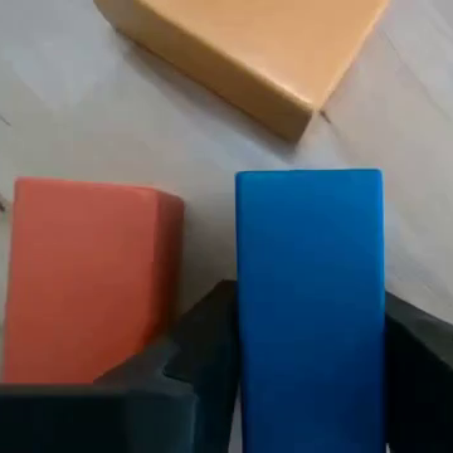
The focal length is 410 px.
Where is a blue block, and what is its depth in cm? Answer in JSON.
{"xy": [311, 300], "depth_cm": 7.6}
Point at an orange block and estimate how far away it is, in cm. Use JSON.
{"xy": [96, 240], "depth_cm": 7.6}
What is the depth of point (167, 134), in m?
0.101
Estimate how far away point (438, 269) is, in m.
0.102
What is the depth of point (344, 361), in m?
0.076
